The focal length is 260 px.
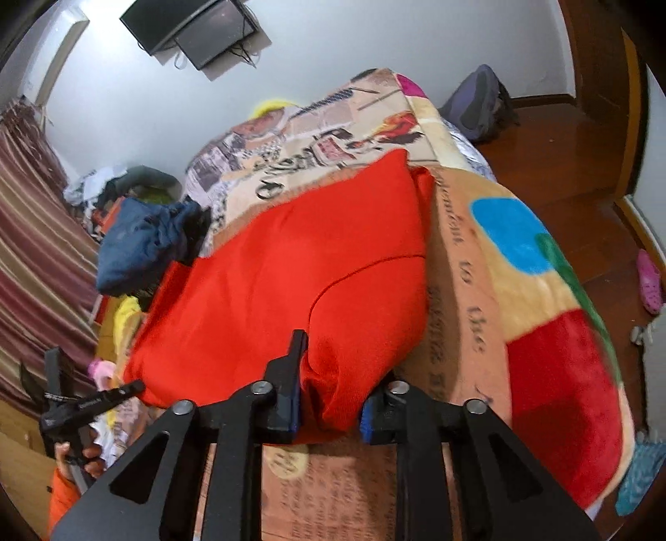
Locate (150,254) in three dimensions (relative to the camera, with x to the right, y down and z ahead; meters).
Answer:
(-0.324, -0.039, 0.398)

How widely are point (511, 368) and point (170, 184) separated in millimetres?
2016

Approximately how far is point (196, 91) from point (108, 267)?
1289 mm

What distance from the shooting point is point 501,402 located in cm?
10.9

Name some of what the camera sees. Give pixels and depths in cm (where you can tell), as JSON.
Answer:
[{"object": "red garment", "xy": [299, 274]}, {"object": "pink slipper", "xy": [649, 282]}, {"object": "backpack", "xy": [478, 104], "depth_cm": 87.2}]

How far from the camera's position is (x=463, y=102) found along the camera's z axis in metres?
0.92

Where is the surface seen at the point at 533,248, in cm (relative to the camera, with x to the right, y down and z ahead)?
(18.9, -2.5, 17.5)

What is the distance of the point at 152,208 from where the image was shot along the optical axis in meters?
0.48

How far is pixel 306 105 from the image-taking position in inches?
24.03

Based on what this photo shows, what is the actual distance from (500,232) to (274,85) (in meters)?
1.44

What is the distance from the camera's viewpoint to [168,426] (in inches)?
2.11

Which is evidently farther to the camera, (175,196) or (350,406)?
(175,196)

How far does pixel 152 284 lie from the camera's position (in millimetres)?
450

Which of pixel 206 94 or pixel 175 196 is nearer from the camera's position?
pixel 206 94

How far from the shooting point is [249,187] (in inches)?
16.24

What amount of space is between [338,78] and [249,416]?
1.52 m

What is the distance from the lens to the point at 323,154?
49.0cm

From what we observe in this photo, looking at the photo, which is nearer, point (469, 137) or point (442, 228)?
point (442, 228)
